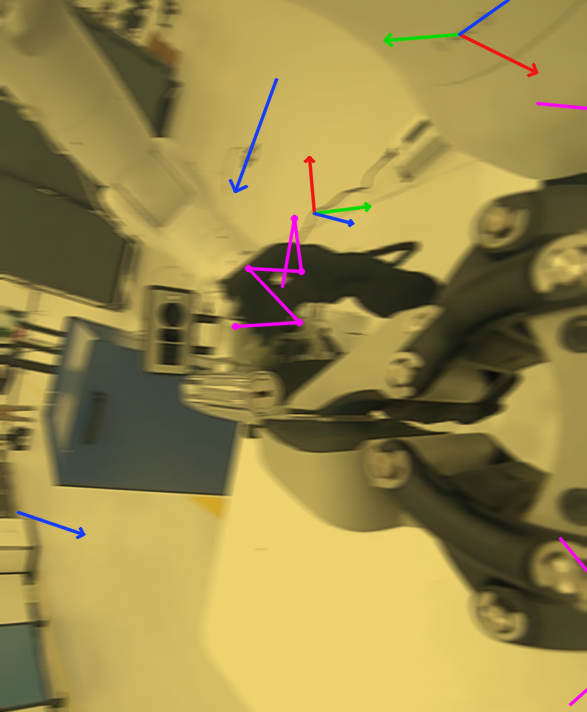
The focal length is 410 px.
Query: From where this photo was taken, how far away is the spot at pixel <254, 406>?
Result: 157 mm
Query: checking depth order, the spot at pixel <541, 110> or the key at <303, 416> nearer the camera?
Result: The key at <303, 416>
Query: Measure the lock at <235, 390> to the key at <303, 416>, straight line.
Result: 43 mm
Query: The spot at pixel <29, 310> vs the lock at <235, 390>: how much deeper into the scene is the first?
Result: 5507 mm
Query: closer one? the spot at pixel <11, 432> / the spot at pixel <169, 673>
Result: The spot at pixel <169, 673>
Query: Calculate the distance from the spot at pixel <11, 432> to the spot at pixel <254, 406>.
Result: 6964 mm
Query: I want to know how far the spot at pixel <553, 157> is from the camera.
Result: 373 mm
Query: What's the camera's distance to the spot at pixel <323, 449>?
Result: 107 mm
